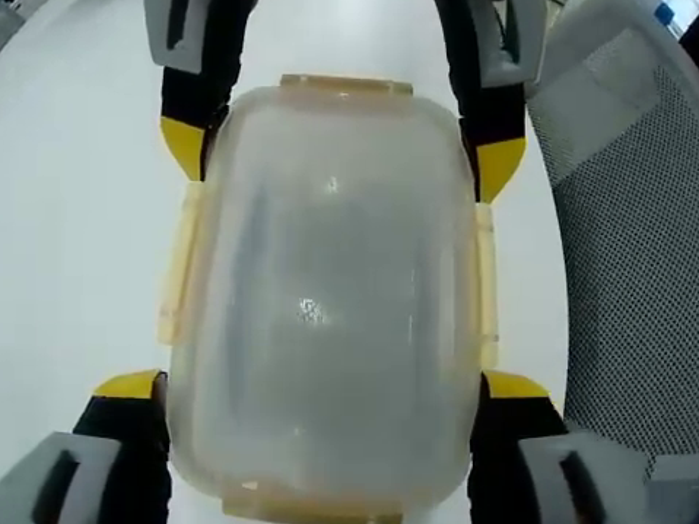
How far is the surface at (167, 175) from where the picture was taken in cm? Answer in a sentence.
The range from the camera to the surface at (167, 175) is 18 centimetres.
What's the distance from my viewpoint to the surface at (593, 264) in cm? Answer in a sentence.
The surface at (593, 264) has a depth from the camera of 19 centimetres.
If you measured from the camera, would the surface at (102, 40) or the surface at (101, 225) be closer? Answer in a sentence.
Weighing the surface at (102, 40) against the surface at (101, 225) for camera distance, the nearer is the surface at (101, 225).
